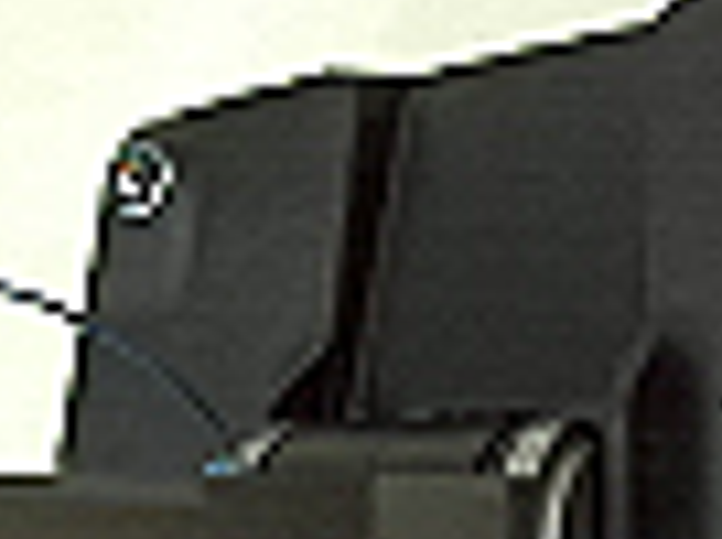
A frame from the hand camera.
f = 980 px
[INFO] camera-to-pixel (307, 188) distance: 0.63 metres
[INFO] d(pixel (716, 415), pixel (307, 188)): 0.30 metres
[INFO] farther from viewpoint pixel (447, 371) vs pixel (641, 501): Pixel (447, 371)
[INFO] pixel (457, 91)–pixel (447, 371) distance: 0.19 metres
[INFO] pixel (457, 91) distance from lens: 0.64 metres
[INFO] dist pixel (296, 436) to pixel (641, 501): 0.17 metres
